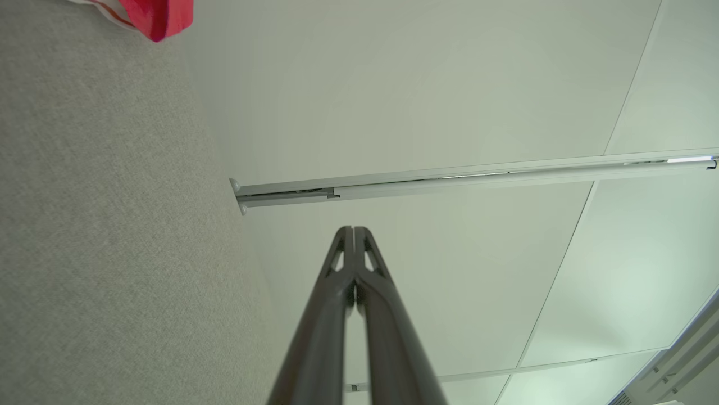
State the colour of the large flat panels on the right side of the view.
The large flat panels are a pale greenish white.
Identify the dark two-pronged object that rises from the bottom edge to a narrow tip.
The gripper's fingers
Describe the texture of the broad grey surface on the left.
Fine, speckled, fabric-like texture
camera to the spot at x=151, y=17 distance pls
Approximately 17.9 centimeters.
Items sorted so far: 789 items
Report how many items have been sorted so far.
789 items
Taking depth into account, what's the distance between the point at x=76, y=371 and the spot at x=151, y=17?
~22.4 centimeters
